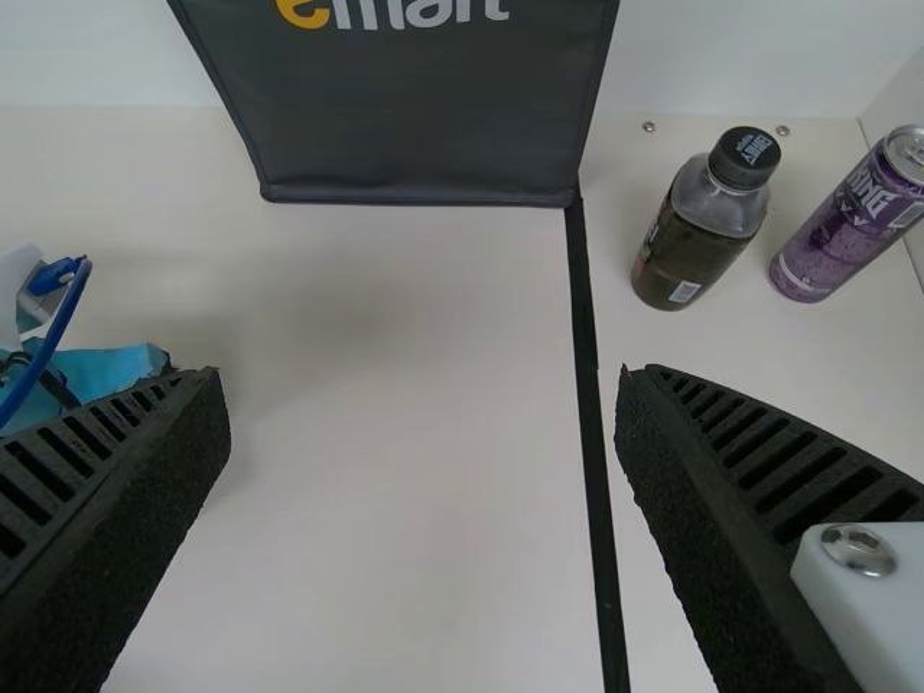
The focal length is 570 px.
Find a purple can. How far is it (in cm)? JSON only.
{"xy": [853, 215], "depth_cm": 40.8}
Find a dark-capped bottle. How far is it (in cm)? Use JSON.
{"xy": [699, 225], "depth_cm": 39.1}
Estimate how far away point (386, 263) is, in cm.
51.4
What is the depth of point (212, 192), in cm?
54.7
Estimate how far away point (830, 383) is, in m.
0.472
